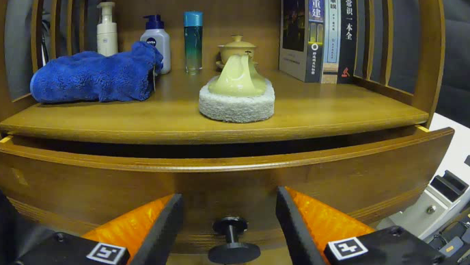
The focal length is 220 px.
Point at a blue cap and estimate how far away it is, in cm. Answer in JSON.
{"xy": [192, 16], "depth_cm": 40.6}
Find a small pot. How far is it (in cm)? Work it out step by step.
Pixel: (238, 46)
Endpoints: (219, 51), (255, 45)
Span in pixels = √((255 − 219)² + (51 − 45)²) = 36 px
True span ≈ 7.4 cm
Distance = focal length × true span / span in pixels = 220 × 7.4 / 36 = 45.2 cm
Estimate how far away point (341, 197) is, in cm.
15.1
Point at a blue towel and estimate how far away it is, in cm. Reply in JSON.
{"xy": [86, 75], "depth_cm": 22.5}
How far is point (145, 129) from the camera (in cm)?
18.6
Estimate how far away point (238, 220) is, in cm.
13.8
